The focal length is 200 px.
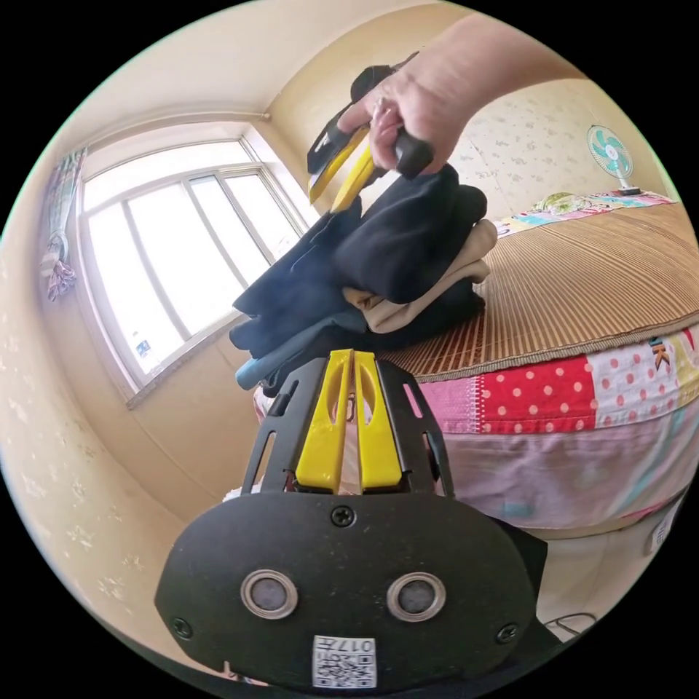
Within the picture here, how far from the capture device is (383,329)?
1.146ft

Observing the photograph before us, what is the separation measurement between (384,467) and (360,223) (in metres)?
0.385

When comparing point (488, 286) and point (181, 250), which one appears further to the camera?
point (181, 250)

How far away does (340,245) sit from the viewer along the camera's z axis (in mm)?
319

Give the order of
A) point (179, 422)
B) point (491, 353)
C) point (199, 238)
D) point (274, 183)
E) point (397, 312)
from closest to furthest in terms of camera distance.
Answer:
point (491, 353) < point (397, 312) < point (179, 422) < point (199, 238) < point (274, 183)

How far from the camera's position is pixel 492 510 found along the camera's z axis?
0.851 ft

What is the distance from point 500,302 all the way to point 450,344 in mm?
133

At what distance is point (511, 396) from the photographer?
170 mm

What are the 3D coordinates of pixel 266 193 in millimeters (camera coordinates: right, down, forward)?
(-828, -1542, 1479)

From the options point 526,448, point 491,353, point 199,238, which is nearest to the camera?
point 526,448

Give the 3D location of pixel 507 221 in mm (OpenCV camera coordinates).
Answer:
(960, -837, 892)

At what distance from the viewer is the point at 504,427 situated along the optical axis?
0.551 feet

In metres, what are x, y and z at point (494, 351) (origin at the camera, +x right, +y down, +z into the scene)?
(0.174, -0.006, 0.220)

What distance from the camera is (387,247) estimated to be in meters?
0.242

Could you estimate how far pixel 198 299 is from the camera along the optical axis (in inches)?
40.57

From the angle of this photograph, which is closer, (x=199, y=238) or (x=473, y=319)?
(x=473, y=319)

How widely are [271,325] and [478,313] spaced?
398mm

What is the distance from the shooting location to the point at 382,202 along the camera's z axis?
11.43 inches

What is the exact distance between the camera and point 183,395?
2.662 ft

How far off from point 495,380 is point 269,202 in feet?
7.159

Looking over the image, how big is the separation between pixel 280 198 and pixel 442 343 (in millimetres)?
2106

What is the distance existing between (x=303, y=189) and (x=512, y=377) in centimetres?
214.2

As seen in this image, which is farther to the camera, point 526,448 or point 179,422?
point 179,422
